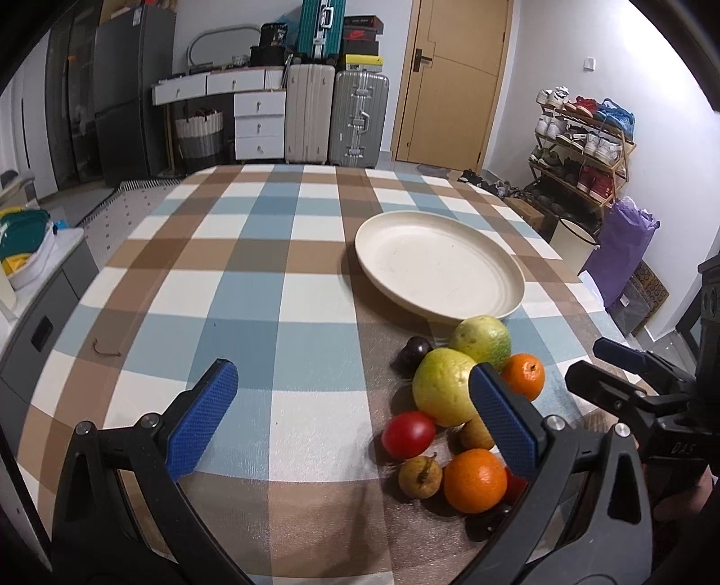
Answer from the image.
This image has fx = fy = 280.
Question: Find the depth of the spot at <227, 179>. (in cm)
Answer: about 55.0 cm

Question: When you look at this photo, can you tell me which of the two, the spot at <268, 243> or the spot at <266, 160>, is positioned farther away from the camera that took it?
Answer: the spot at <266, 160>

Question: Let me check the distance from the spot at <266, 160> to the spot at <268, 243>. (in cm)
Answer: about 190.6 cm

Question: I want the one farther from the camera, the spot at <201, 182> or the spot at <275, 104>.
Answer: the spot at <275, 104>

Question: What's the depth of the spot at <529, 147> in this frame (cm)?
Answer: about 201.8 cm

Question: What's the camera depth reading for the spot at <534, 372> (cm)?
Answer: about 19.2 cm

